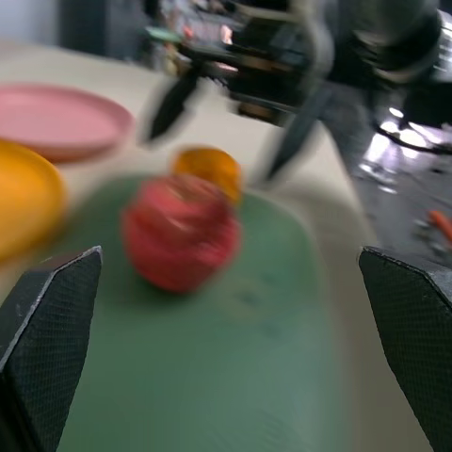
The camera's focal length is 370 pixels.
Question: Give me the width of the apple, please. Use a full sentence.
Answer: The span of the apple from edge to edge is 7.4 cm.

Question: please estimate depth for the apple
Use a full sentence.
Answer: The camera is separated from the apple by 21.9 cm.

